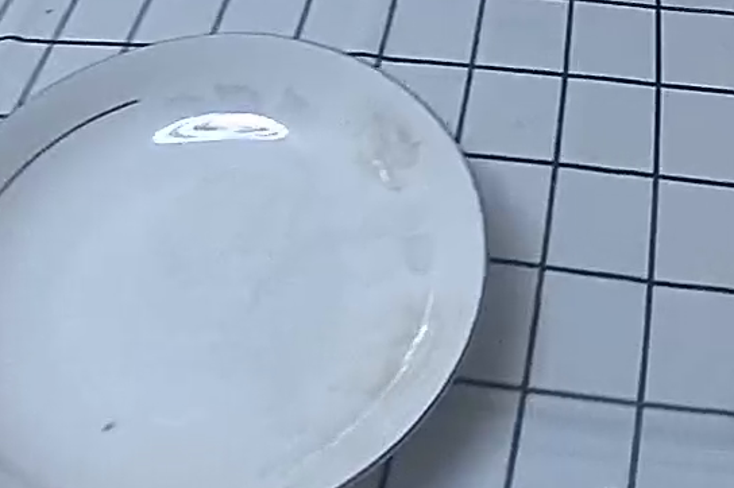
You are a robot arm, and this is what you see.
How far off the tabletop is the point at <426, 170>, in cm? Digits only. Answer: 2.8
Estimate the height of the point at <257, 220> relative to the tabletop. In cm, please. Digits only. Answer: 0.0
